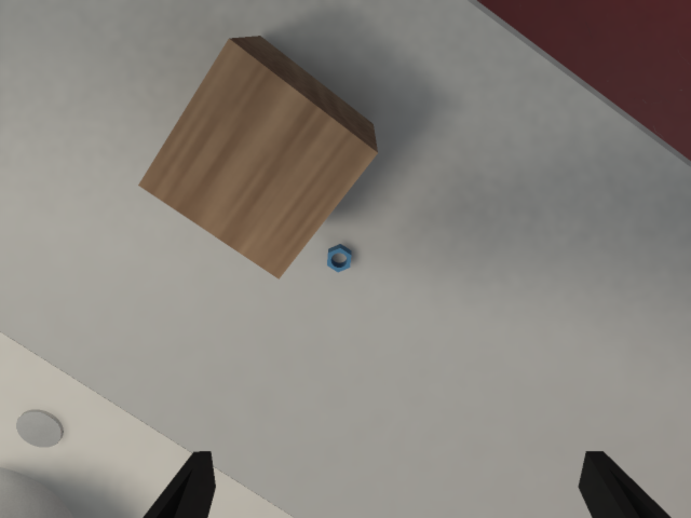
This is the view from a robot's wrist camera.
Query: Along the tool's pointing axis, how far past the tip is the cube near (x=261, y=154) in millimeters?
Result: 68 mm
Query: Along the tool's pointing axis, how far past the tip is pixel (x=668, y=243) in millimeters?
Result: 116 mm
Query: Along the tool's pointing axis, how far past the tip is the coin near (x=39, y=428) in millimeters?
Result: 117 mm
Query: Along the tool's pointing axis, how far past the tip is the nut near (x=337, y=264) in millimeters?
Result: 116 mm
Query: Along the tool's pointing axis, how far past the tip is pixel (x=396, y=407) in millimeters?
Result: 117 mm
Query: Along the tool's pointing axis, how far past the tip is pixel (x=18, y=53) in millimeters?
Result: 121 mm
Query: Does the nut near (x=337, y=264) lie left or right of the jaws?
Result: left
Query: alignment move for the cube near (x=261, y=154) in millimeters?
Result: left 36 mm, then up 54 mm
